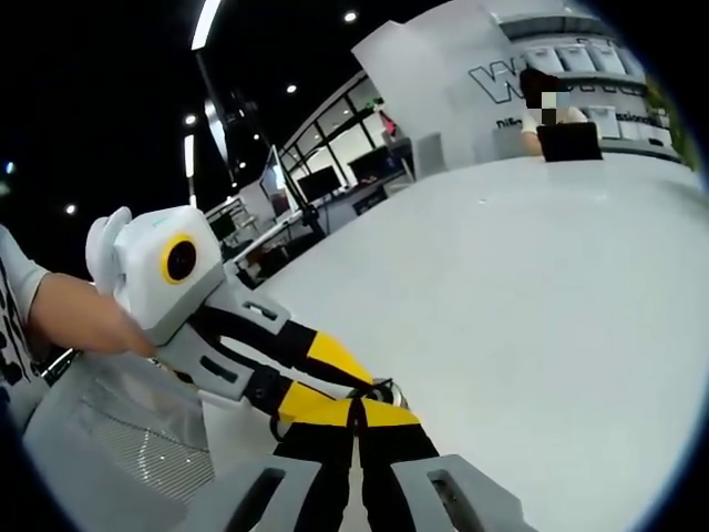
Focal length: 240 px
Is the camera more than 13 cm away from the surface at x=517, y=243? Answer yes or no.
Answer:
Yes
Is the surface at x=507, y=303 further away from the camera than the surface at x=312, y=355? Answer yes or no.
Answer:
Yes
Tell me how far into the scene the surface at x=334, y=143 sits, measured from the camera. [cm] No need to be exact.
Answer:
355 cm
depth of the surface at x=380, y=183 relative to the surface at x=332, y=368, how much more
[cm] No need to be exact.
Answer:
200 cm
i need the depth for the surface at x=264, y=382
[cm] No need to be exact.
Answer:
11 cm
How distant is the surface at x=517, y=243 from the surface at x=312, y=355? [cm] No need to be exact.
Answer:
26 cm
